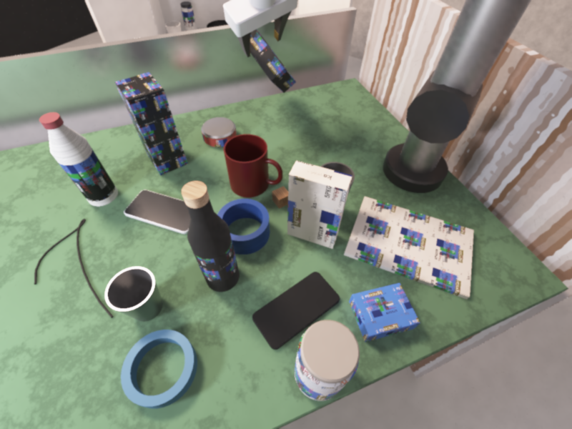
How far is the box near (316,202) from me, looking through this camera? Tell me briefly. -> It's roughly 50.7 centimeters from the lens.
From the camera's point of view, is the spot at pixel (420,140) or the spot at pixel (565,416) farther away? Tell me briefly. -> The spot at pixel (565,416) is farther.
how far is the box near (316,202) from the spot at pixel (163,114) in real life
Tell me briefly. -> roughly 36.0 centimeters
